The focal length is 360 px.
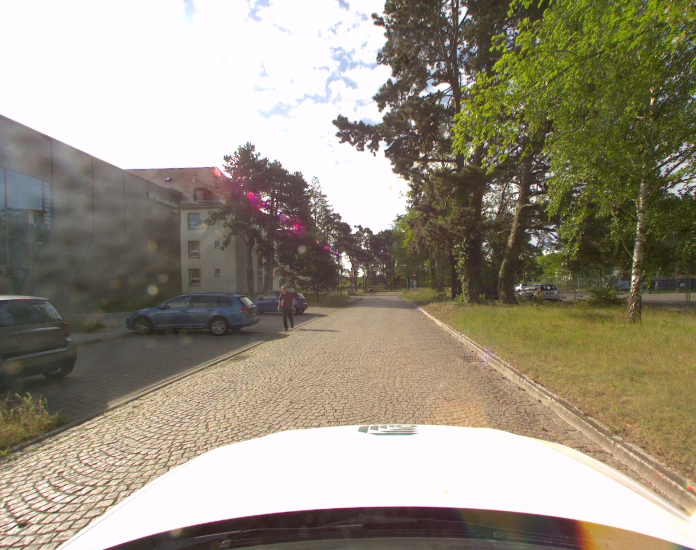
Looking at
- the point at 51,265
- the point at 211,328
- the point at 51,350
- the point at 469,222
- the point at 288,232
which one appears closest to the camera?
the point at 51,350

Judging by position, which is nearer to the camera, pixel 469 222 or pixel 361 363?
pixel 361 363

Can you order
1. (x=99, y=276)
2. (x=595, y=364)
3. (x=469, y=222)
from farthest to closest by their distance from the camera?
(x=99, y=276), (x=469, y=222), (x=595, y=364)

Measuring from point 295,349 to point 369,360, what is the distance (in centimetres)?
251

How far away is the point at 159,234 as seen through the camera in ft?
105

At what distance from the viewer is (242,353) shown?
31.7 feet

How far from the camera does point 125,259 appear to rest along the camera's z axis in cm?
2773

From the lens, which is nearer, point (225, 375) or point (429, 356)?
point (225, 375)

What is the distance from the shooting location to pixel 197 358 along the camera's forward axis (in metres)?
8.98

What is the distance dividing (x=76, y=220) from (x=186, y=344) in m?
18.1

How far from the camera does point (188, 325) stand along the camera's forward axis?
1314 cm

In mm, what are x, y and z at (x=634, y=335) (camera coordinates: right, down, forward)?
(6259, 1296, 7242)

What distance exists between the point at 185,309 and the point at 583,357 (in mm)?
12180

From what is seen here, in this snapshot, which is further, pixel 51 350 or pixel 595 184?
pixel 51 350

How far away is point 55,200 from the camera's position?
22449 mm

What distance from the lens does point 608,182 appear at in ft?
20.0

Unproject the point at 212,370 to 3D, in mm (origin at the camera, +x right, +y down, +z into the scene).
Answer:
(-2735, 1948, 7624)

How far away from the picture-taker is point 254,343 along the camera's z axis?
1106 cm

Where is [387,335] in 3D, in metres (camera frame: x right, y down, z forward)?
(1.29, 1.89, 11.22)

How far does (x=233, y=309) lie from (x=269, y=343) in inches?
113

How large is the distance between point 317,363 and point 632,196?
10.00m

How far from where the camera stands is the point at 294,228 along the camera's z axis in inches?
1940

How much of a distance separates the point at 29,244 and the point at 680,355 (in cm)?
1794
